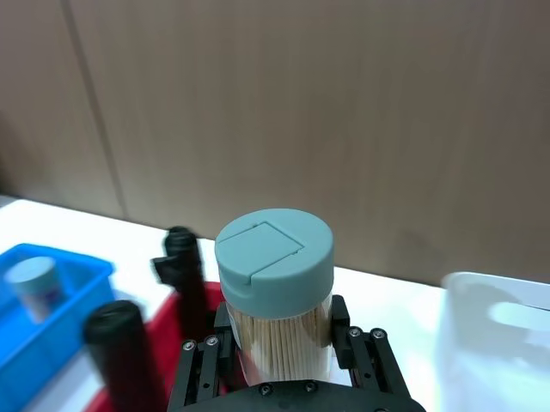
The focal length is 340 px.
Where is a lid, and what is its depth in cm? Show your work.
Position in the image: (273, 252)
Opposite edges: (217, 263), (333, 263)
Size in the image = 333 − 217 = 116 px
Physical size ≈ 4.1 cm
Depth = focal length × physical size / size in the image = 340 × 4.1 / 116 = 12.0 cm
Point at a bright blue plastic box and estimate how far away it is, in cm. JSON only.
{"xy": [35, 351], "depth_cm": 35.6}
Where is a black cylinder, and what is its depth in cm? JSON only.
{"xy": [115, 335], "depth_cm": 24.2}
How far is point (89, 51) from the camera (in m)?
0.523
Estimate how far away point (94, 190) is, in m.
0.676
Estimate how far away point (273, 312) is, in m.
0.116
